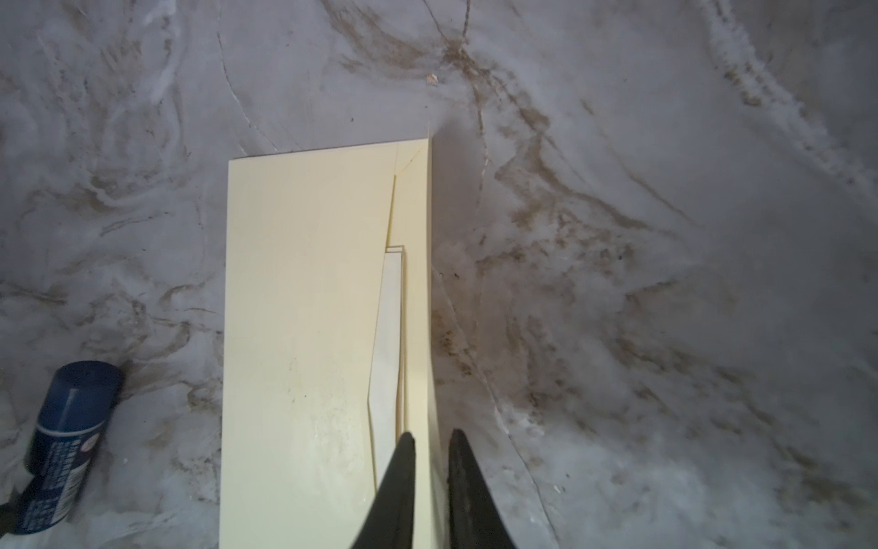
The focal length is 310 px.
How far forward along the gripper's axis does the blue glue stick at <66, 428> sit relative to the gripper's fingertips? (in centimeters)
4.7 cm.
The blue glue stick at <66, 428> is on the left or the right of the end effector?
Left.
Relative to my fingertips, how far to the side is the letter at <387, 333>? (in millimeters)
Left: 19 mm.
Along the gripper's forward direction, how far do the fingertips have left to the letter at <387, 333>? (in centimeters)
5.2 cm.
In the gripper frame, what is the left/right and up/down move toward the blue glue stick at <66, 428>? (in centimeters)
Left: 18.6 cm, down: 5.0 cm.
